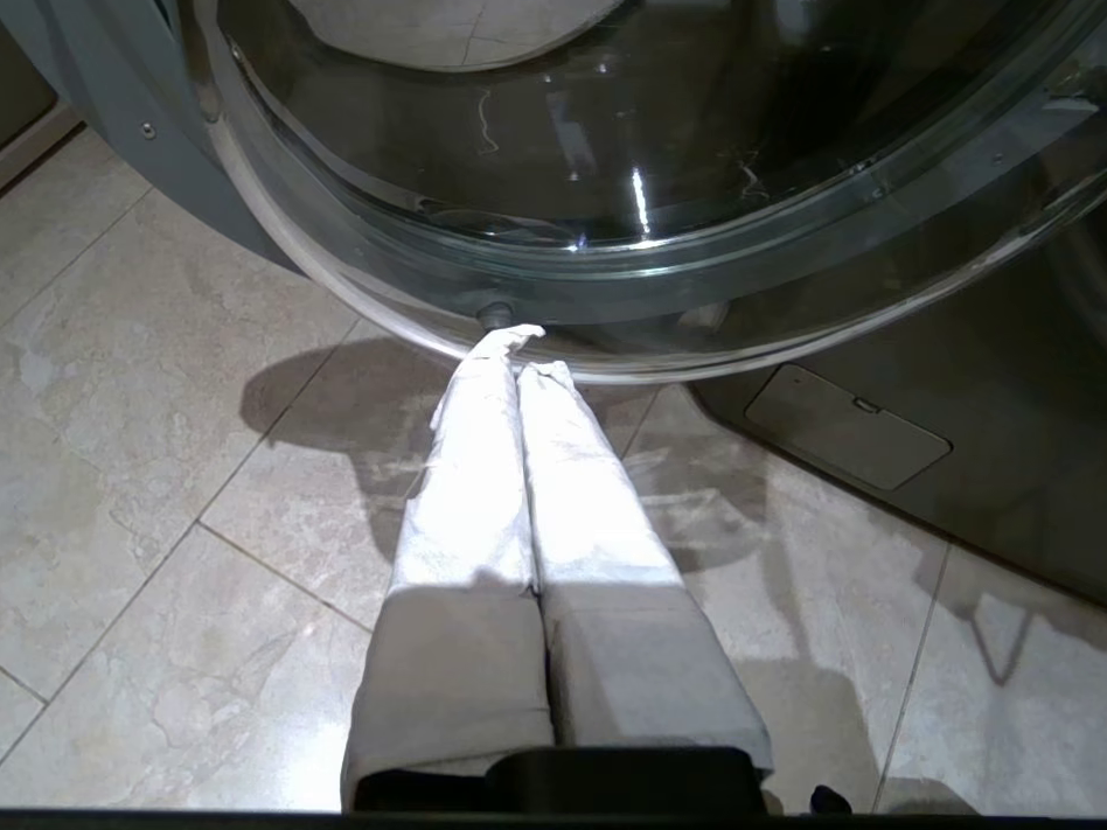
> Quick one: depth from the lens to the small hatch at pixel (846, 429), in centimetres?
The depth is 71.5 cm.
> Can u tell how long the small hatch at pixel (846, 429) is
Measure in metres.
Somewhere around 0.160 m.
